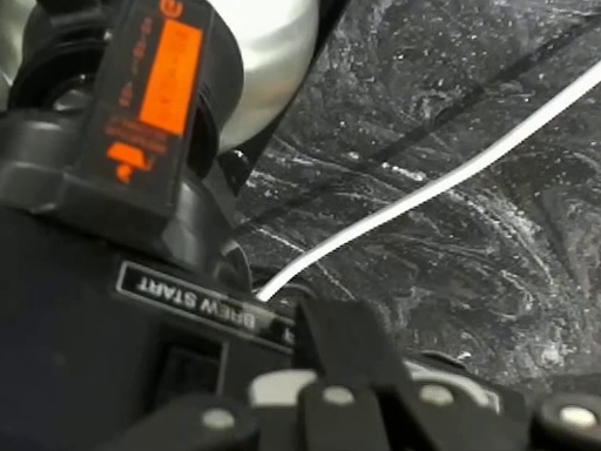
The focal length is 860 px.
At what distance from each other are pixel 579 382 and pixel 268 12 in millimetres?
525

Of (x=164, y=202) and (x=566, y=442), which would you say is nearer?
(x=566, y=442)

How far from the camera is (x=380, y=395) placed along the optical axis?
0.436 ft

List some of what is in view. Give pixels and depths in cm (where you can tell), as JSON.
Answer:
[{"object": "white cord", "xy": [521, 138]}, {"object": "small black rocker switch", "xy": [191, 372], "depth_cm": 17.2}, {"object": "label", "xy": [203, 301], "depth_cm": 18.5}]

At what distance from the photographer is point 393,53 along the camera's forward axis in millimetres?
555

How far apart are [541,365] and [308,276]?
0.225 metres

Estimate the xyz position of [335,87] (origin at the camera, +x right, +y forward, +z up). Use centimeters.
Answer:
(2.1, 57.5, 9.0)

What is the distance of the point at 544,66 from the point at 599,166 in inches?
3.75

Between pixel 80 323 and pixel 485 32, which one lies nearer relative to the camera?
pixel 80 323

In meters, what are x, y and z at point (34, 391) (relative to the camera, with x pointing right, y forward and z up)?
(-0.048, 0.151, -0.030)

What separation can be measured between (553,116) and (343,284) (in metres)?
0.215

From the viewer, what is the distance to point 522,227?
660 millimetres

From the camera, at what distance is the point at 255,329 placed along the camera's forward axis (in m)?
0.187

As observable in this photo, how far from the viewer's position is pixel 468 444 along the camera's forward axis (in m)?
0.117

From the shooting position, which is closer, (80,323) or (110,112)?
(80,323)

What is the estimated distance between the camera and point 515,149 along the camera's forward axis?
60.7 centimetres

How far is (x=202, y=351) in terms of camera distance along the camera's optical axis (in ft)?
0.578

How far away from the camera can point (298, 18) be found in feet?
1.343
